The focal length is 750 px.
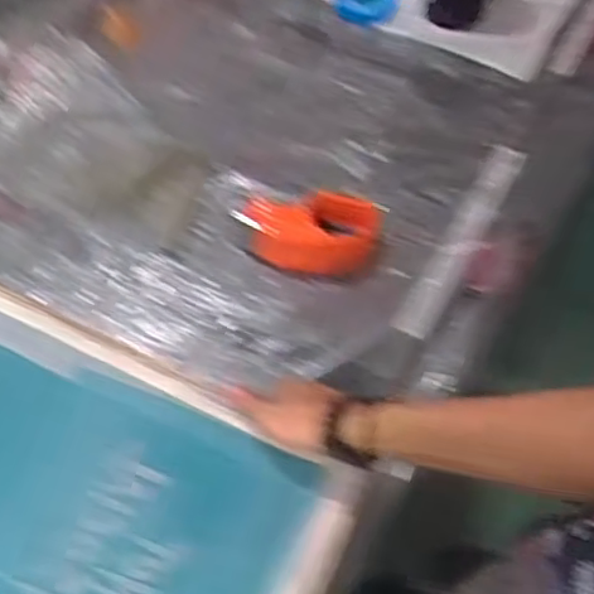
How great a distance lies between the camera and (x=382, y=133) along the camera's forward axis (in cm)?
102.4

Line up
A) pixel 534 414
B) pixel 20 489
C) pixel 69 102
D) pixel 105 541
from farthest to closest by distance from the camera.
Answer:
pixel 69 102 → pixel 20 489 → pixel 105 541 → pixel 534 414

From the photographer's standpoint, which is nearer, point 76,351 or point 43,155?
point 76,351

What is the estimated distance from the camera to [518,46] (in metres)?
1.11

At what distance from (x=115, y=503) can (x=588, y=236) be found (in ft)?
5.31

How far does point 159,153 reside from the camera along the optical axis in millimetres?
989

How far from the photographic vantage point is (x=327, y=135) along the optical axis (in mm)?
1026

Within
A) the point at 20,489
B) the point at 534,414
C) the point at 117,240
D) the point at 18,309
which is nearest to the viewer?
the point at 534,414

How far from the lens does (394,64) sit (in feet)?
3.62

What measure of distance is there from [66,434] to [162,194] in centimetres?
34.5

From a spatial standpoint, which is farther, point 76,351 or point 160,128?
point 160,128

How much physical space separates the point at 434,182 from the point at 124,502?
22.09 inches

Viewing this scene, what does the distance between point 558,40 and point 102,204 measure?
70.4 cm

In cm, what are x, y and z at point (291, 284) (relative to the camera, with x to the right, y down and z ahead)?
(-0.7, -1.5, 89.0)

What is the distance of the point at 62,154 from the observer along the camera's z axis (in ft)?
3.24

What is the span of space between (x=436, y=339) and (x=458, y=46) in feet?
1.66

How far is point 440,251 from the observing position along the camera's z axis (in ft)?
2.96

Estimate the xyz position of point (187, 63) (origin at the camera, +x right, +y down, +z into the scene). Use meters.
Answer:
(-0.161, -0.342, 1.080)

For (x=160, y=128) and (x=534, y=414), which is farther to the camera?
(x=160, y=128)

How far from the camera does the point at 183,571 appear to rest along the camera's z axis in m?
0.67

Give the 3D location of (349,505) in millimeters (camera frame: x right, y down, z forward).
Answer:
(50, 197, 712)

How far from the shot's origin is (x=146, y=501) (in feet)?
2.29

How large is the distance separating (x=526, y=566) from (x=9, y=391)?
55.3 cm
